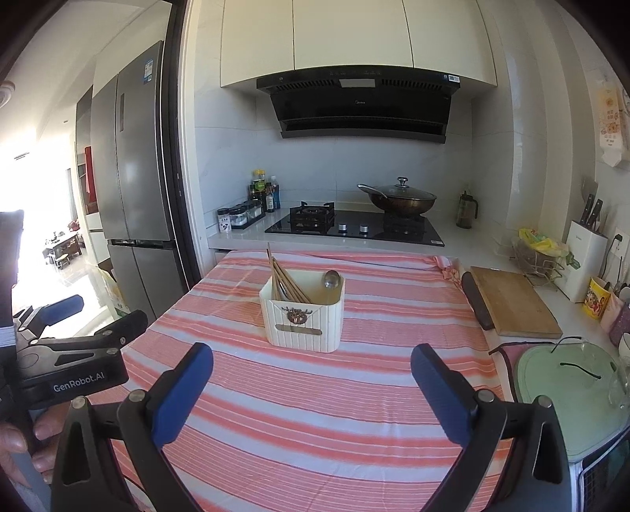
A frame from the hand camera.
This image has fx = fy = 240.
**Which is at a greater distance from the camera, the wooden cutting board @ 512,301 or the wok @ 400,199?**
Looks like the wok.

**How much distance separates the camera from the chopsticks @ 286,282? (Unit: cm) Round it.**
Estimated at 53 cm.

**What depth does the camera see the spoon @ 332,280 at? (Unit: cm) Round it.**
Its depth is about 53 cm.

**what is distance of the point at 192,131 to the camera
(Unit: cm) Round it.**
It's 78 cm away.

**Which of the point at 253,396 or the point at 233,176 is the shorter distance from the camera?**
That's the point at 253,396.

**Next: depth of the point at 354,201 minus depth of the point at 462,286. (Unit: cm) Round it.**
The point at 354,201 sits 69 cm further back.

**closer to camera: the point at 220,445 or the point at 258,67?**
The point at 220,445 is nearer the lens.

